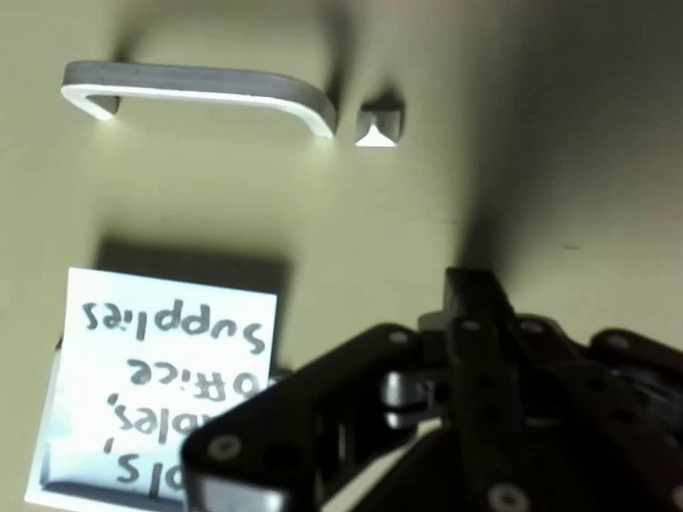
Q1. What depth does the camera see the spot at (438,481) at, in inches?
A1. Approx. 3.2 in

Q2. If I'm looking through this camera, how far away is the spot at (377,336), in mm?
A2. Approx. 119 mm

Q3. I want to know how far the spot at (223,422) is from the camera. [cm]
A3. Approx. 9.3 cm

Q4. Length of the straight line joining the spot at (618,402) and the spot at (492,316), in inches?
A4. Approx. 1.8 in

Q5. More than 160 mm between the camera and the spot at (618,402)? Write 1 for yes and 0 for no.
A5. 0

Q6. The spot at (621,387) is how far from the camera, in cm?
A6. Approx. 9.4 cm

